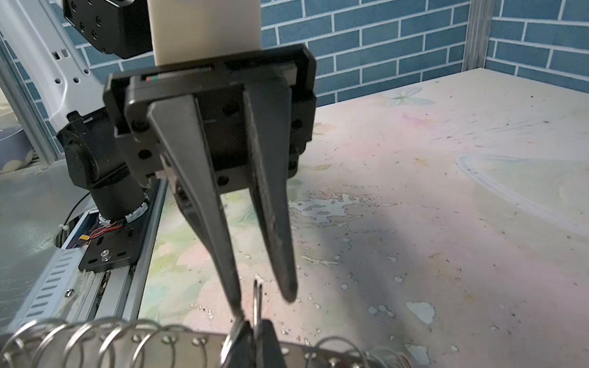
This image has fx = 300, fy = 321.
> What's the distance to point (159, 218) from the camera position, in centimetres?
Point (159, 218) sits about 41.3cm away.
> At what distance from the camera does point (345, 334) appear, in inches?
Its depth is about 10.2in.
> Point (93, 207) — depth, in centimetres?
Around 44.5cm.
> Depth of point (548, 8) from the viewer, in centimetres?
It's about 61.5cm away.
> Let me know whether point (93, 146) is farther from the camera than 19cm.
yep
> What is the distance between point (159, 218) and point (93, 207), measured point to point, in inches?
Roughly 5.2in in a straight line.
